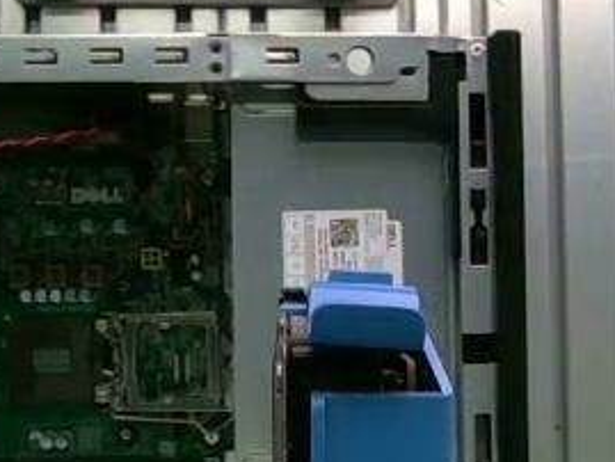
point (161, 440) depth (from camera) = 45.5 cm.
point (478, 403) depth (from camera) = 31.5 cm.
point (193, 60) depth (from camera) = 30.6 cm.
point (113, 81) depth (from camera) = 30.4 cm.
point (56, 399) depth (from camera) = 45.1 cm.
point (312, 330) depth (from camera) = 13.1 cm.
